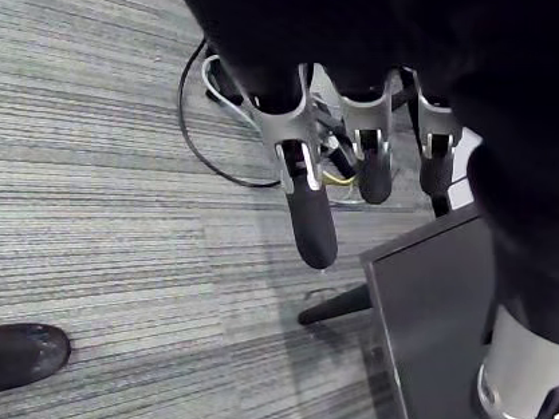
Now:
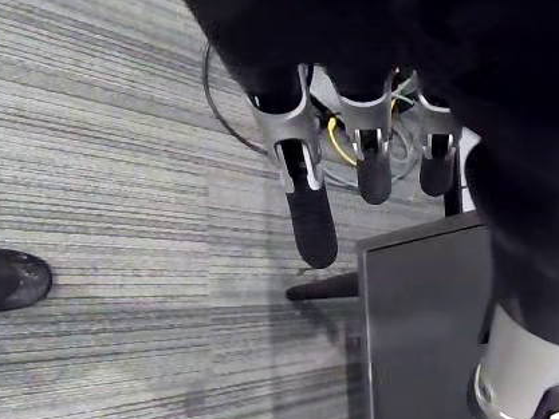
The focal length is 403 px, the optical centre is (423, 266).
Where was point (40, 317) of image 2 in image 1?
[65, 384]
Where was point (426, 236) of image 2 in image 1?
[428, 237]
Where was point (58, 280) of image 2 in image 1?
[76, 344]
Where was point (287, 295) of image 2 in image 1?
[299, 320]
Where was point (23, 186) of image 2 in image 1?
[26, 259]
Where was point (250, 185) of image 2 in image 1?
[244, 219]
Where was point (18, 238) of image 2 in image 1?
[30, 311]
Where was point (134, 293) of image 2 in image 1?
[152, 344]
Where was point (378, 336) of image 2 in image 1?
[397, 342]
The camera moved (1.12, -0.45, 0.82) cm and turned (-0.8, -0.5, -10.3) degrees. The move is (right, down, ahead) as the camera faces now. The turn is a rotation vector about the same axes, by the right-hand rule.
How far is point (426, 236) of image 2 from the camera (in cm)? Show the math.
Same point in image 1: (428, 237)
Lens distortion: small
With the camera's turn undone = (428, 237) rotated by (0.8, 0.5, 10.3) degrees = (437, 233)
Disparity in x = 437 − 426 = 11 px
Pixels from centre = 437 − 423 = 14 px
Depth = (focal length × move right − pixels from centre × move ahead) / disparity = (403 × 1.12 − 14 × 0.82) / 11 = (451.36 − 11.48) / 11 = 439.88 / 11 = 40.0 cm
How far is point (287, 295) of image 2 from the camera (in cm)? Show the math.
Same point in image 1: (299, 320)
Lens distortion: small
With the camera's turn undone = (299, 320) rotated by (0.8, 0.5, 10.3) degrees = (296, 292)
Disparity in x = 296 − 287 = 9 px, too small to triangulate
Estimated depth ≈ 64.9 cm
